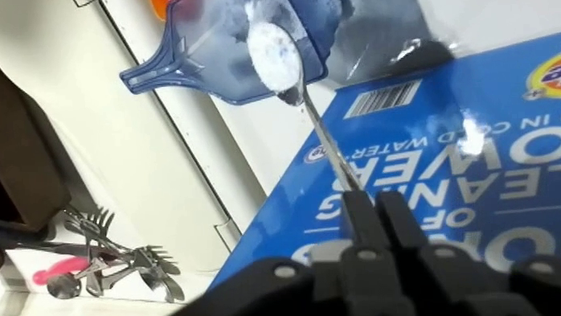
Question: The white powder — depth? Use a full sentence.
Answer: The scene depth at the white powder is 27.1 cm.

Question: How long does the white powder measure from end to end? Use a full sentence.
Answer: The span of the white powder along its longest direction is 4.4 cm.

